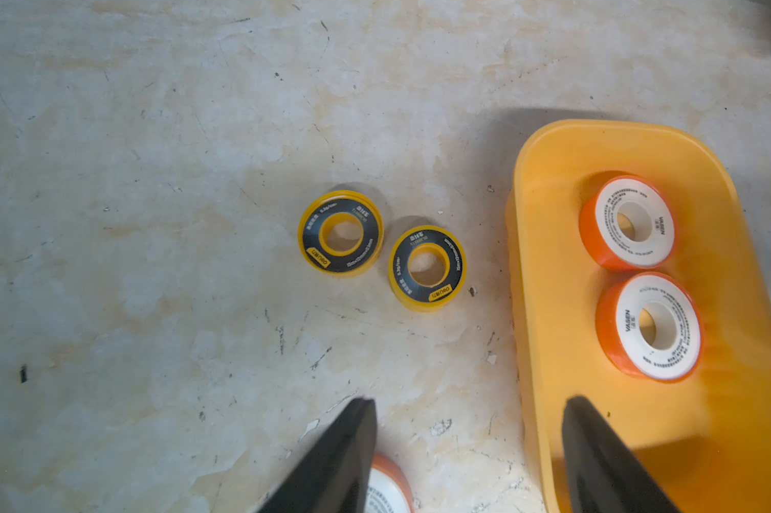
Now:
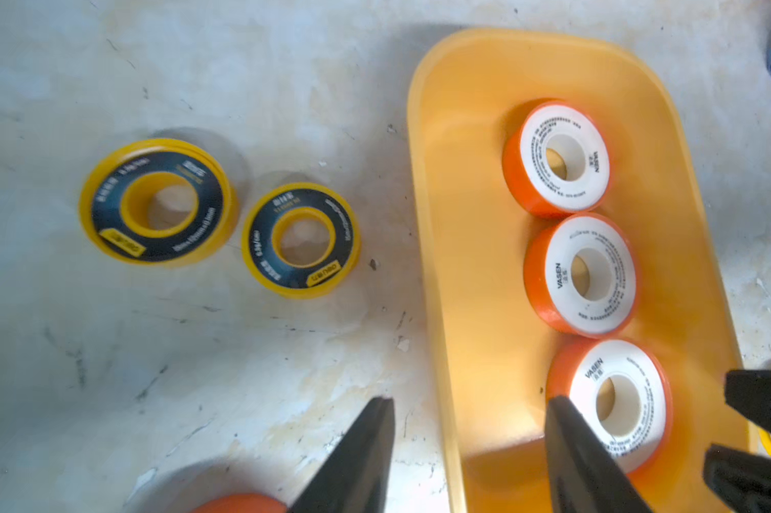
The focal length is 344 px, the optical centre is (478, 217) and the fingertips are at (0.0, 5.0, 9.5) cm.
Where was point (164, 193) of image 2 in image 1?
[339, 226]
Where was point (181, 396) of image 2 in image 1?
[338, 371]
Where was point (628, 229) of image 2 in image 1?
[692, 290]
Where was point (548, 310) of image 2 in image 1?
[616, 349]
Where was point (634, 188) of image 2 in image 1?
[697, 252]
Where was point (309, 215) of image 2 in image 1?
[432, 249]
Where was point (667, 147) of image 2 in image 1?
[725, 217]
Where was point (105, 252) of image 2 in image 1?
[308, 262]
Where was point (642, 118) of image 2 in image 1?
[702, 191]
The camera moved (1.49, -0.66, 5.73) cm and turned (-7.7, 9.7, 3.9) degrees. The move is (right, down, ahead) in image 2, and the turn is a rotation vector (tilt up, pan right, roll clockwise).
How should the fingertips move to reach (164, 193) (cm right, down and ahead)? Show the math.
Match in image 1: (339, 226)
Lens distortion: small
With the camera's turn undone = (339, 226) rotated by (7.7, -9.7, -3.9) degrees = (264, 191)
Shift in x = 264 - 164 = 100 px
Pixels from centre = 264 - 478 = -214 px
Depth = (focal length × move right - pixels from centre × move ahead) / shift = (344 × 1.49 - (-214) × 5.73) / 100 = (512.56 - (-1226.22)) / 100 = 1738.78 / 100 = 17.4 cm
Right of the camera = (x - centre x) × depth / focal length = (164 - 478) × 17.4 / 344 = -15.9 cm
Down from the camera = (y - centre y) × depth / focal length = (193 - 217) × 17.4 / 344 = -1.2 cm
Offset = (right, down, depth) - fingertips = (-15.9, -1.2, 17.4) - (0.0, 5.0, 9.5) = (-15.9, -6.2, 7.9) cm
Would closing now pinch that exact spot? no
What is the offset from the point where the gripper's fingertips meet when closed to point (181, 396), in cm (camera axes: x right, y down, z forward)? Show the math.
Match in image 1: (338, 371)
Lens distortion: small
With the camera's turn undone = (338, 371) rotated by (7.7, -9.7, -3.9) degrees = (284, 340)
Shift in x = 284 - 181 = 103 px
Pixels from centre = 284 - 478 = -194 px
Depth = (focal length × move right - pixels from centre × move ahead) / shift = (344 × 1.49 - (-194) × 5.73) / 103 = (512.56 - (-1111.62)) / 103 = 1624.18 / 103 = 15.8 cm
Right of the camera ≈ -13.7 cm
Down from the camera ≈ 7.7 cm
Offset = (right, down, depth) - fingertips = (-13.7, 7.7, 15.8) - (0.0, 5.0, 9.5) = (-13.7, 2.7, 6.3) cm
Would closing now pinch that exact spot? no
